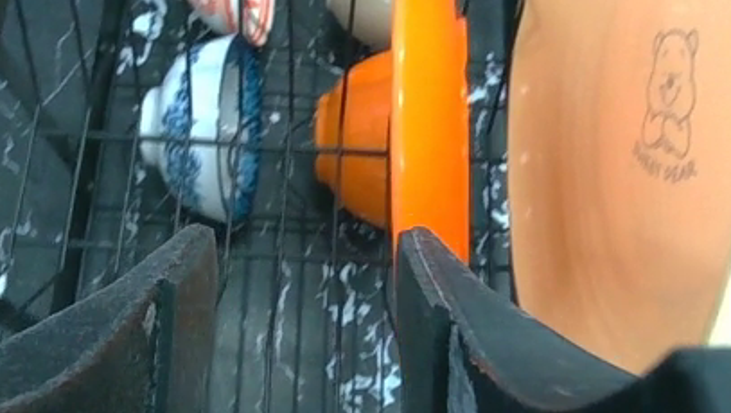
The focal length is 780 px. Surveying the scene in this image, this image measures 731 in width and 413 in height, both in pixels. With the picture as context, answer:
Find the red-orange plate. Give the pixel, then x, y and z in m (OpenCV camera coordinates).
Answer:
[428,108], at (0.017, -0.027, 0.212)

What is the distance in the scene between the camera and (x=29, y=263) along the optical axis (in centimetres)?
50.9

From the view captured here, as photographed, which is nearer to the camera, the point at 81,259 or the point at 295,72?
the point at 81,259

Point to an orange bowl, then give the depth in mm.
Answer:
(352, 153), 419 mm

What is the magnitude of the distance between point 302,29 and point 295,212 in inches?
5.65

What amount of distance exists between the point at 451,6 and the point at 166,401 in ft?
0.530

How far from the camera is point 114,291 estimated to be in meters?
0.106

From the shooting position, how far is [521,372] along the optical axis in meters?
0.080

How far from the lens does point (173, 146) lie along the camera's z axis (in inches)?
17.08

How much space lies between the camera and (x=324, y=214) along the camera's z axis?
0.540 metres

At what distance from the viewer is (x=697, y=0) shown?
0.215 metres

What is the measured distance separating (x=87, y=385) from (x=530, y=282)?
0.253 metres

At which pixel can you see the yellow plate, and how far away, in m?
(676, 54), 0.226 m

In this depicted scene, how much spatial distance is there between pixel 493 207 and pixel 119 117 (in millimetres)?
270

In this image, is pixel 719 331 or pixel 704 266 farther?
pixel 704 266

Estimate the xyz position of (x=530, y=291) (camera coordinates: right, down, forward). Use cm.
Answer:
(6.4, 3.3, 30.9)

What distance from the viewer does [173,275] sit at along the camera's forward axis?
112 mm

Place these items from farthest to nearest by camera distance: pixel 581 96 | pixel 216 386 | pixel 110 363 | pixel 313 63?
pixel 313 63
pixel 216 386
pixel 581 96
pixel 110 363

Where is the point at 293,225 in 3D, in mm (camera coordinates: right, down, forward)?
(-50, 12, 536)

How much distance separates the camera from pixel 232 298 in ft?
1.691

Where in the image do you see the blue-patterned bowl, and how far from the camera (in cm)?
[209, 130], 42.4 cm
